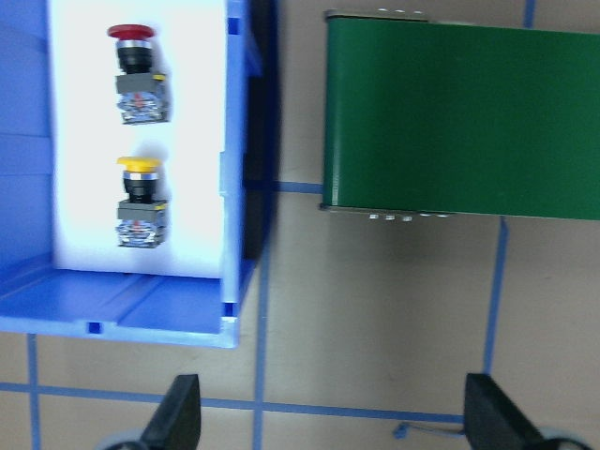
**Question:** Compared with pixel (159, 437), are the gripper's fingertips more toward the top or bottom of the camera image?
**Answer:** The gripper's fingertips are closer to the top edge than pixel (159, 437).

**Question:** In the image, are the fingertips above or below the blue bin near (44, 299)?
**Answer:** In the image, the fingertips are below the blue bin near (44, 299).

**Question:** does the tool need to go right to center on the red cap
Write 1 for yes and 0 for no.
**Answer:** 0

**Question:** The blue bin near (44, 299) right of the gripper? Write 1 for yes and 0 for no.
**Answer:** 0

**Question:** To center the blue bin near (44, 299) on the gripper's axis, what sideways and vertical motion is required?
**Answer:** The in-plane displacement from the gripper axis to the blue bin near (44, 299) amounts to 21.9 cm left and 2.1 cm down.

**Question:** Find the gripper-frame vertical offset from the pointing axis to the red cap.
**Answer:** Viewed through the wrist-mounted camera, the red cap is displaced vertically from the gripper's boresight by 19.1 cm up.

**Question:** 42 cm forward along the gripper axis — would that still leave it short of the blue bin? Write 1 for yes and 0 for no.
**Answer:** 0

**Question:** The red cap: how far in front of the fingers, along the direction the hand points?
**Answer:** For the fingertips to be even with the red cap, the arm must advance 20.9 cm.

